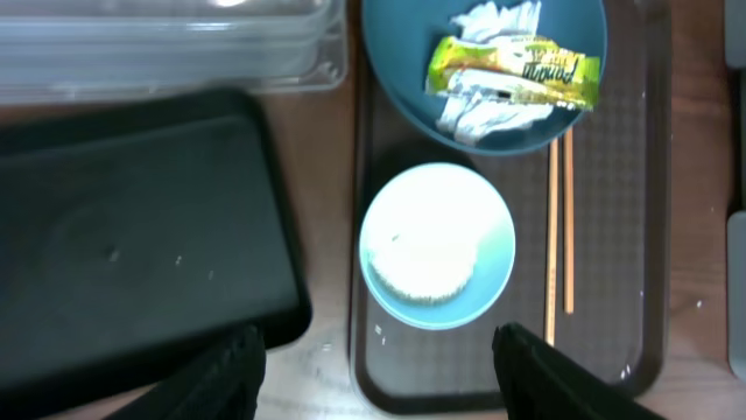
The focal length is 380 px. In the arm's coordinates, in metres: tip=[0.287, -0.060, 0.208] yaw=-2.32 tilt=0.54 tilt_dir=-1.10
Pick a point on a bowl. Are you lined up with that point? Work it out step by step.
Bowl: pixel (438, 197)
Spot straight below the gripper: (319, 263)
Gap right in the picture ≈ 0.093 m
Gap up in the picture ≈ 0.054 m
Picture right, in the arm's axes = (cos(yaw), sin(yaw)) = (cos(-2.32), sin(-2.32)) = (-0.681, -0.732)
Picture up, in the arm's axes = (-sin(yaw), cos(yaw)) = (0.732, -0.681)
Move = gap right * picture right + gap up * picture up = 0.093 * (-0.681, -0.732) + 0.054 * (0.732, -0.681) = (-0.024, -0.105) m
Target = tip + move = (0.287, -0.060) + (-0.024, -0.105) = (0.263, -0.165) m
Length of the move = sqrt((-0.024)^2 + (-0.105)^2) = 0.108 m
Lined up (within 0.02 m)? 0.108 >= 0.02, so no
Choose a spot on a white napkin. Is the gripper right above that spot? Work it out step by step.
White napkin: pixel (474, 117)
Spot straight below the gripper: (319, 263)
Gap right in the picture ≈ 0.123 m
Gap up in the picture ≈ 0.121 m
Picture right, in the arm's axes = (cos(yaw), sin(yaw)) = (cos(-2.32), sin(-2.32)) = (-0.681, -0.732)
Picture up, in the arm's axes = (-sin(yaw), cos(yaw)) = (0.732, -0.681)
Move = gap right * picture right + gap up * picture up = 0.123 * (-0.681, -0.732) + 0.121 * (0.732, -0.681) = (0.005, -0.172) m
Target = tip + move = (0.287, -0.060) + (0.005, -0.172) = (0.292, -0.232) m
Length of the move = sqrt(0.005^2 + (-0.172)^2) = 0.172 m
Lined up (within 0.02 m)? 0.172 >= 0.02, so no
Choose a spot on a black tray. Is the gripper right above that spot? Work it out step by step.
Black tray: pixel (423, 371)
Spot straight below the gripper: (319, 263)
Gap right in the picture ≈ 0.089 m
Gap up in the picture ≈ -0.092 m
Picture right, in the arm's axes = (cos(yaw), sin(yaw)) = (cos(-2.32), sin(-2.32)) = (-0.681, -0.732)
Picture up, in the arm's axes = (-sin(yaw), cos(yaw)) = (0.732, -0.681)
Move = gap right * picture right + gap up * picture up = 0.089 * (-0.681, -0.732) + (-0.092) * (0.732, -0.681) = (-0.128, -0.002) m
Target = tip + move = (0.287, -0.060) + (-0.128, -0.002) = (0.159, -0.062) m
Length of the move = sqrt((-0.128)^2 + (-0.002)^2) = 0.128 m
Lined up (within 0.02 m)? 0.128 >= 0.02, so no
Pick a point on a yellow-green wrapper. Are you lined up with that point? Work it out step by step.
Yellow-green wrapper: pixel (521, 56)
Spot straight below the gripper: (319, 263)
Gap right in the picture ≈ 0.150 m
Gap up in the picture ≈ 0.164 m
Picture right, in the arm's axes = (cos(yaw), sin(yaw)) = (cos(-2.32), sin(-2.32)) = (-0.681, -0.732)
Picture up, in the arm's axes = (-sin(yaw), cos(yaw)) = (0.732, -0.681)
Move = gap right * picture right + gap up * picture up = 0.150 * (-0.681, -0.732) + 0.164 * (0.732, -0.681) = (0.018, -0.221) m
Target = tip + move = (0.287, -0.060) + (0.018, -0.221) = (0.305, -0.281) m
Length of the move = sqrt(0.018^2 + (-0.221)^2) = 0.222 m
Lined up (within 0.02 m)? 0.222 >= 0.02, so no
